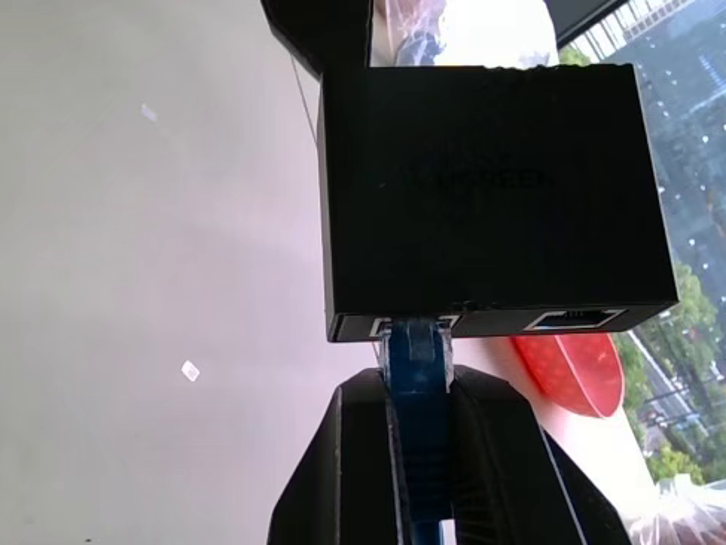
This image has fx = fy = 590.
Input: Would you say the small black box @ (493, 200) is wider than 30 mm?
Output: Yes.
